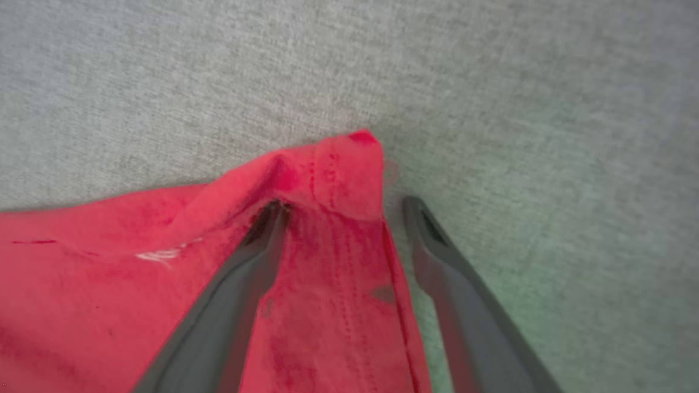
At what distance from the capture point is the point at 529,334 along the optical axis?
9.2 centimetres

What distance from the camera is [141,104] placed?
9.2 centimetres

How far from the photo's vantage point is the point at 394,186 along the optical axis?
87 mm

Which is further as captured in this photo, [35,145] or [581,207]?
[35,145]

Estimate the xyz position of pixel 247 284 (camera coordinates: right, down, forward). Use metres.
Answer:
(-0.025, 0.022, 0.071)

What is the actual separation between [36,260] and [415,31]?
16.3cm

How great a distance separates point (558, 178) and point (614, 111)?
22mm

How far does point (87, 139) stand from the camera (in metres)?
0.098

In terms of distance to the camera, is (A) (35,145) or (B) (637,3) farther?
(A) (35,145)

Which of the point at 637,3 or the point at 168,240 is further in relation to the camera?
the point at 168,240

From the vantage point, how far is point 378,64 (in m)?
0.080

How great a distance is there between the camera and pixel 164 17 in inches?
3.35

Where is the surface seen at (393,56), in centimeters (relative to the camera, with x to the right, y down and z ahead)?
(1.2, -3.8, 7.9)

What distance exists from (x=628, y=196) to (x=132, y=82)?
6.03 inches

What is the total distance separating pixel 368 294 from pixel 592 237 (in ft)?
0.220

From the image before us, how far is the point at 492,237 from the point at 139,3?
0.130 metres

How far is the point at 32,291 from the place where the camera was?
11.2 centimetres

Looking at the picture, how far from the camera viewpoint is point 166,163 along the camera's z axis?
96 mm

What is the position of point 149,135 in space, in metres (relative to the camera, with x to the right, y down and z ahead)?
(-0.067, -0.021, 0.094)

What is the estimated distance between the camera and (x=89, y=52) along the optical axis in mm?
91

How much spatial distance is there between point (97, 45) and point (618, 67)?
156mm
